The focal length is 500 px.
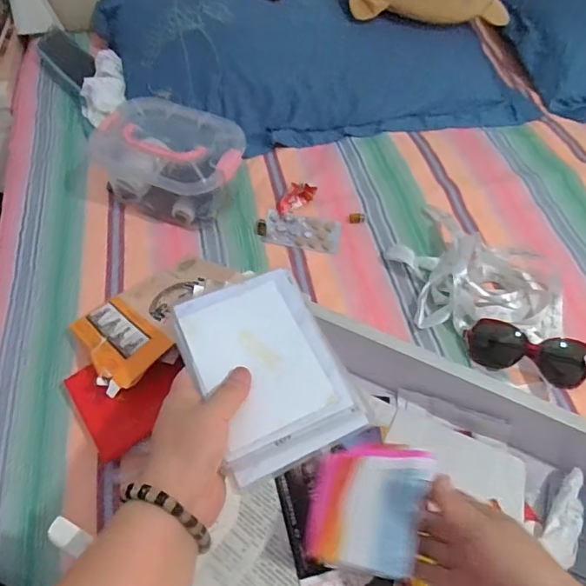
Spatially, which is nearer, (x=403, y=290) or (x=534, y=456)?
(x=534, y=456)

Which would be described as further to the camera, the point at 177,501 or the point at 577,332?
the point at 577,332

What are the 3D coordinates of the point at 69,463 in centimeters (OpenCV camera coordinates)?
(-23.2, 17.8, 52.0)

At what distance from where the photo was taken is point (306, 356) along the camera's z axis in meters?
0.391

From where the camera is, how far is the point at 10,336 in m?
0.604

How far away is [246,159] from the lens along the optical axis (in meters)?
0.823

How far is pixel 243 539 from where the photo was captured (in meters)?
0.461

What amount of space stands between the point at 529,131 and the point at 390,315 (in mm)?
479

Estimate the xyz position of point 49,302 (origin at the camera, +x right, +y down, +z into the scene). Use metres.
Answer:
(-0.307, 0.012, 0.630)

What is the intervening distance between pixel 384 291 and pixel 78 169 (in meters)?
0.503

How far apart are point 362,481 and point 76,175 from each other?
619 millimetres

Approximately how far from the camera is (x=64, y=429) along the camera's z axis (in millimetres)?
544

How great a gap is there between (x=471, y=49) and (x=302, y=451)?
89.9cm

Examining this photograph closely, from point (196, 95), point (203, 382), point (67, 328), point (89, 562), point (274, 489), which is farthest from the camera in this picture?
point (196, 95)

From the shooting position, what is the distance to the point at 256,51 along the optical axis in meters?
0.845

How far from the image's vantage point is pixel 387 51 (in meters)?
0.895

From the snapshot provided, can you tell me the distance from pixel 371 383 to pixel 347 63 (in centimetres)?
58.5

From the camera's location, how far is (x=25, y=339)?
60.2 centimetres

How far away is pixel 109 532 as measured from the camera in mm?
280

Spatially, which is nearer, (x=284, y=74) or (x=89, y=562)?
(x=89, y=562)

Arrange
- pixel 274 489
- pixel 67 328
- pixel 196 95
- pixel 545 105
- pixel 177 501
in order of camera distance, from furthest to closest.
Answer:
pixel 545 105 → pixel 196 95 → pixel 67 328 → pixel 274 489 → pixel 177 501

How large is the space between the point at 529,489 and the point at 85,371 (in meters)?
0.484

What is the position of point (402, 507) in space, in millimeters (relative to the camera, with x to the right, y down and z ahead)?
(88, 172, 402)
